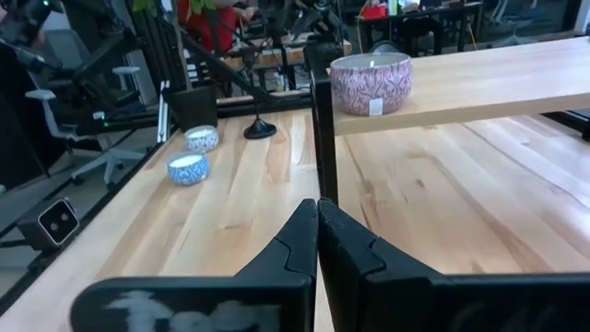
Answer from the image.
For this image, determine the depth of the point at (219, 206).
Options: 407 mm | 637 mm | 260 mm
-> 407 mm
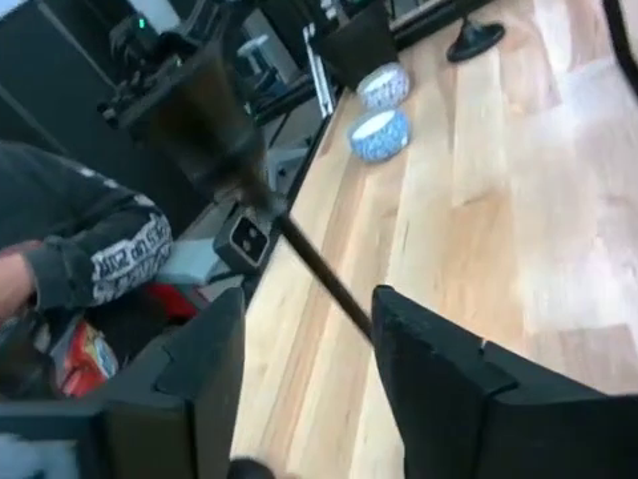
For this image, determine the depth of the point at (497, 253).
Options: 291 mm | 416 mm
-> 291 mm
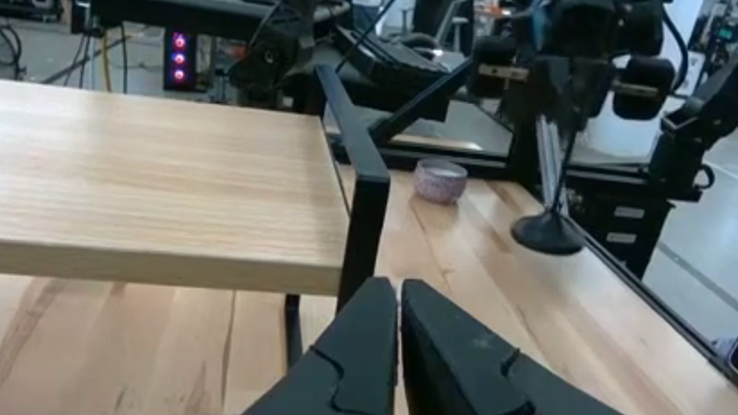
For this image, determine the depth of the point at (239, 262).
Options: 339 mm | 623 mm | 1146 mm | 184 mm
-> 184 mm
